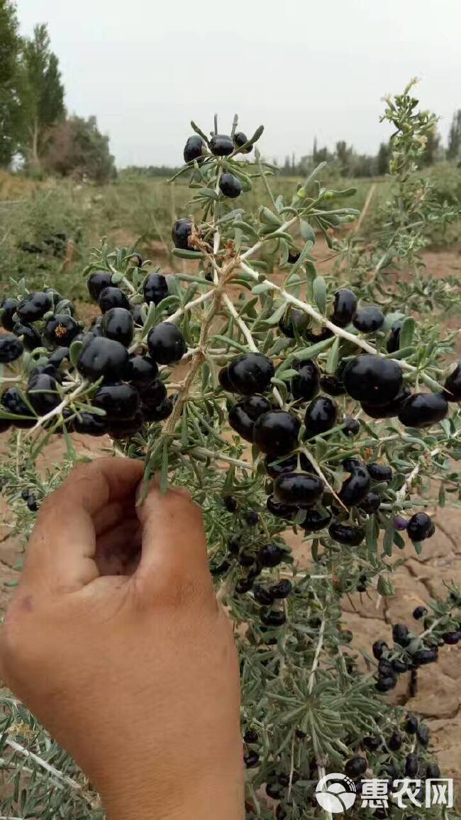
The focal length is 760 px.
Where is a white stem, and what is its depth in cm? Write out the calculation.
Position in the image: (323, 319)
Edge pixels: (240, 264), (415, 372)
Apparent size = sqrt((415 - 240)^2 + (372 - 264)^2) = 206 px
True size ≈ 4.2 cm
Distance = focal length * true size / apparent size = 760 * 4.2 / 206 = 15.5 cm
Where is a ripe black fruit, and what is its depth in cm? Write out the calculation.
Position in the image: (372, 379)
Edge pixels: (343, 374), (401, 383)
Apparent size = sqrt((401 - 343)^2 + (383 - 374)^2) = 59 px
True size ≈ 1.1 cm
Distance = focal length * true size / apparent size = 760 * 1.1 / 59 = 14.2 cm
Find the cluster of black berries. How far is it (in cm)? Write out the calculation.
Position in the image: (298, 466)
Edge pixels: (232, 359), (414, 541)
Apparent size = sqrt((414 - 232)^2 + (541 - 359)^2) = 257 px
True size ≈ 5.5 cm
Distance = focal length * true size / apparent size = 760 * 5.5 / 257 = 16.3 cm
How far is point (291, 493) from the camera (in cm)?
15.7
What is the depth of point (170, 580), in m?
0.17
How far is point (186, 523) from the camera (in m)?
0.18
